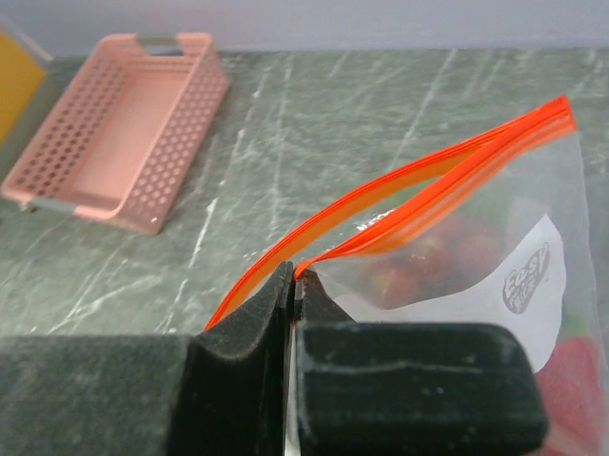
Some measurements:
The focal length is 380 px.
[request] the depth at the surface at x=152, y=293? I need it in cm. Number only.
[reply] 46.0
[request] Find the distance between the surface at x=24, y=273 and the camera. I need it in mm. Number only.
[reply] 525
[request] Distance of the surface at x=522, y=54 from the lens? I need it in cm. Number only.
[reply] 47.9
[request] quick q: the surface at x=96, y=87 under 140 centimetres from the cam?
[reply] Yes.
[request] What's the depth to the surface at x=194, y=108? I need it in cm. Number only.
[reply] 51.1
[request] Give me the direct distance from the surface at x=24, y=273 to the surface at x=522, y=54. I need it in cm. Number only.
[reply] 74.2
